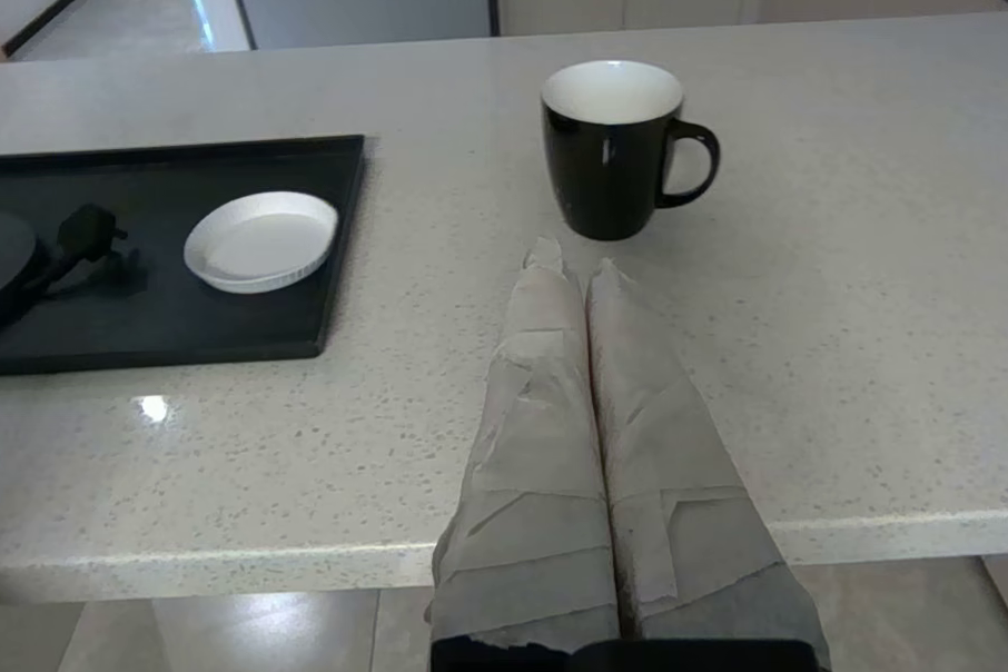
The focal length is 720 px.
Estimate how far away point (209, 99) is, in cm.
64.9
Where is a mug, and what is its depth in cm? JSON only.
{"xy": [616, 148], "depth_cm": 43.3}
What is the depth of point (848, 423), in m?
0.374
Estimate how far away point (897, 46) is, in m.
0.698
